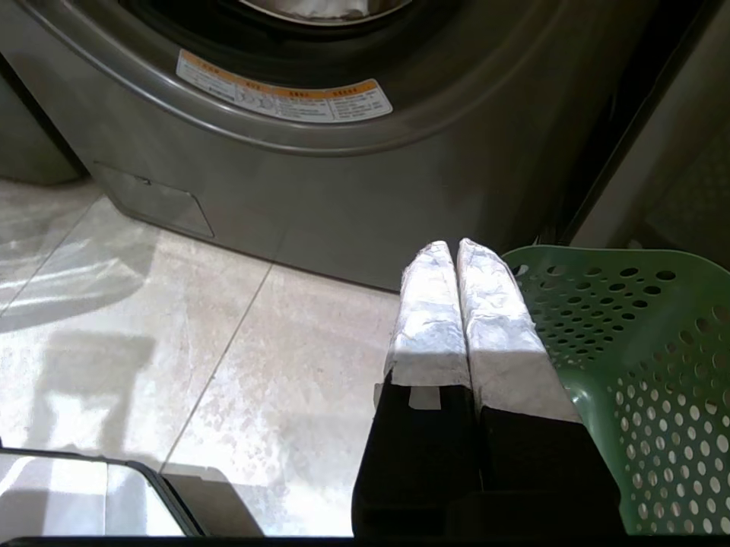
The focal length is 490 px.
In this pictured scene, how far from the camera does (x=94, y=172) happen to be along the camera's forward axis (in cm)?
76.7

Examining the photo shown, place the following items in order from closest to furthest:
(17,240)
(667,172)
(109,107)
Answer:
(667,172) < (109,107) < (17,240)

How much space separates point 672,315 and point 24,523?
63.6 centimetres

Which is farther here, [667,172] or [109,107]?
[109,107]

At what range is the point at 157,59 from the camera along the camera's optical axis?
55.5 centimetres

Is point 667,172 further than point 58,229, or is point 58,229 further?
point 58,229

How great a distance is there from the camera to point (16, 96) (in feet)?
2.418

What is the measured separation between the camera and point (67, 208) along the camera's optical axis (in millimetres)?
879

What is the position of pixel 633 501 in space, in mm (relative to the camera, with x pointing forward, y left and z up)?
(593, -341, -290)

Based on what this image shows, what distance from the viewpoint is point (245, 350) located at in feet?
2.449

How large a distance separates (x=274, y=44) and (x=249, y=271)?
371 millimetres

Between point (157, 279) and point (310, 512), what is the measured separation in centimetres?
42.4

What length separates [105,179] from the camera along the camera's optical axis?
0.772m

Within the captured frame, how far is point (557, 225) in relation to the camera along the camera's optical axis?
0.567m

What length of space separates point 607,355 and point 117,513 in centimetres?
56.3

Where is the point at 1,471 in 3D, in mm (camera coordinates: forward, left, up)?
(437, 297, -163)

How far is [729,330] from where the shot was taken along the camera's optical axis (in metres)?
0.456

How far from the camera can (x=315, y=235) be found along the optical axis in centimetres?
70.1

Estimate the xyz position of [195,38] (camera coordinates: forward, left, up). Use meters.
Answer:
(0.530, 0.173, 0.243)

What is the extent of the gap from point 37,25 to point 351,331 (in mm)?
510

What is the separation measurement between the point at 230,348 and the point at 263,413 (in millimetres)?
112

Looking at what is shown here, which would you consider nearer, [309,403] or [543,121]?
[543,121]

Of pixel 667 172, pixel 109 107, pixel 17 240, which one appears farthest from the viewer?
pixel 17 240
